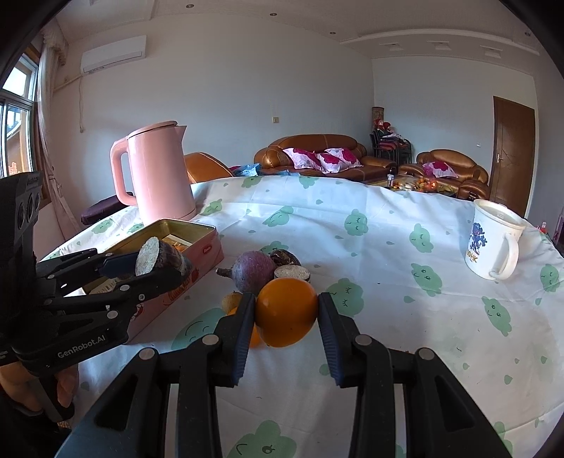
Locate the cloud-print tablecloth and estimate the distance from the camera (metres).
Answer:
(387, 254), 0.288 metres

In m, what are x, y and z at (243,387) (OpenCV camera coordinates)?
(-0.032, 0.113, 0.139)

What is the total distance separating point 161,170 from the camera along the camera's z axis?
37.5cm

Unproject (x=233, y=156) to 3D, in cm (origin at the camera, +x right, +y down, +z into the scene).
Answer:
(-65.5, -110.0, 255.1)

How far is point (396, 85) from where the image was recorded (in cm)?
305.2

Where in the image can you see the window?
(15, 116)

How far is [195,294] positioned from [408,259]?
11.31 inches

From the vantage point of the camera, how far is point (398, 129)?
348.0 cm

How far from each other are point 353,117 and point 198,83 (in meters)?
2.84

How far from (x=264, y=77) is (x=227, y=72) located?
53.7cm

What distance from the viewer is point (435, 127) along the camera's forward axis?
282.6 cm

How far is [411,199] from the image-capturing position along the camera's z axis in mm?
351

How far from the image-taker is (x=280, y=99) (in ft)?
8.49

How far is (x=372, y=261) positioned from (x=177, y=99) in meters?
2.67

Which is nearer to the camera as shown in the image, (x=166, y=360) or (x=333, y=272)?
(x=166, y=360)

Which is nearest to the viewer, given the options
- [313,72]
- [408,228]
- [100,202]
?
[408,228]

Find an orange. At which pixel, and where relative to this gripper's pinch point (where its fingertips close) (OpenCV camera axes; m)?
[285,311], offset (-0.001, -0.002, -0.025)

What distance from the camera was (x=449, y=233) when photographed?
0.30 m

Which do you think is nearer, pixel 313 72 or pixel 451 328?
pixel 451 328

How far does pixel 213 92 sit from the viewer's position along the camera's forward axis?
2057mm
